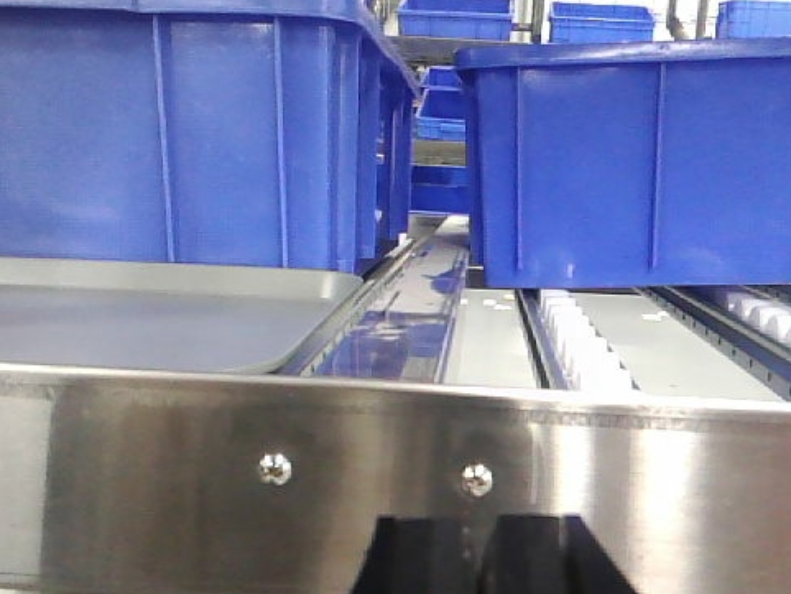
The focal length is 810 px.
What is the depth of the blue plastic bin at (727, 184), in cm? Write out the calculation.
Real span ≈ 16.7 cm
Edge pixels: (726, 41), (729, 281)
Apparent span = √((729 − 726)² + (281 − 41)²) = 240 px
Distance = focal length × real span ÷ apparent span = 810 × 16.7 ÷ 240 = 56.4 cm
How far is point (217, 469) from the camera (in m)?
0.230
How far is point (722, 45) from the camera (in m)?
0.569
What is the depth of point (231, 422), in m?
0.226
